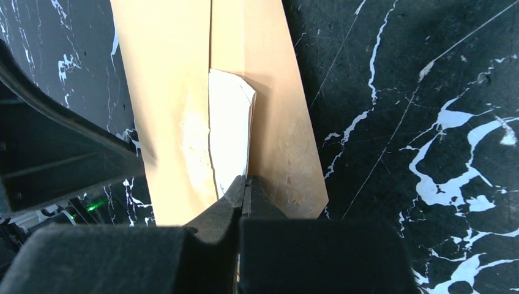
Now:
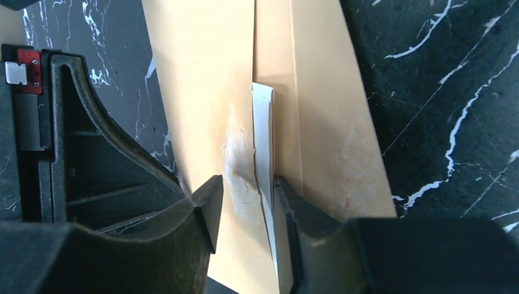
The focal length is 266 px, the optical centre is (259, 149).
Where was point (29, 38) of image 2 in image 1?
[4, 32]
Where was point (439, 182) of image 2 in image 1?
[366, 112]
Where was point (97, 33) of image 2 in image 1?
[64, 16]
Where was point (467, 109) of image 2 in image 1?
[380, 35]
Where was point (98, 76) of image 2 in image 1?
[69, 61]
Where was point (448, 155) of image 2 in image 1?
[371, 83]
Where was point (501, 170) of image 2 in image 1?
[414, 90]
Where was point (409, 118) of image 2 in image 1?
[335, 53]
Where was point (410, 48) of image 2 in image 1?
out of view
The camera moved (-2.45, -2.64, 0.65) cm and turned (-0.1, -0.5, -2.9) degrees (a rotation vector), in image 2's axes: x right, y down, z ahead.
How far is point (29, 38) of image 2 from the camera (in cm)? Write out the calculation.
In image 1: (4, 32)
Lens distortion: small
Corrected for the turn = (4, 32) rotated by (0.1, 0.5, 2.9) degrees = (14, 20)
Disparity in y = 20 − 38 = -18 px
Pixels from centre = 20 − 149 = -129 px
Depth = (focal length × move down − pixels from centre × move ahead) / disparity = (266 × (-2.64) − (-129) × 0.65) / (-18) = (-702.24 − (-83.85)) / (-18) = -618.39 / (-18) = 34.4 cm
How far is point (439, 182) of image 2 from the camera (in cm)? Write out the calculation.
In image 1: (366, 112)
Lens distortion: small
Corrected for the turn = (366, 112) rotated by (0.1, 0.5, 2.9) degrees = (370, 117)
Disparity in x = 370 − 439 = -69 px
Pixels from centre = 370 − 259 = 111 px
Depth = (focal length × move right − pixels from centre × move ahead) / disparity = (266 × (-2.45) − 111 × 0.65) / (-69) = (-651.7 − 72.15) / (-69) = -723.85 / (-69) = 10.5 cm
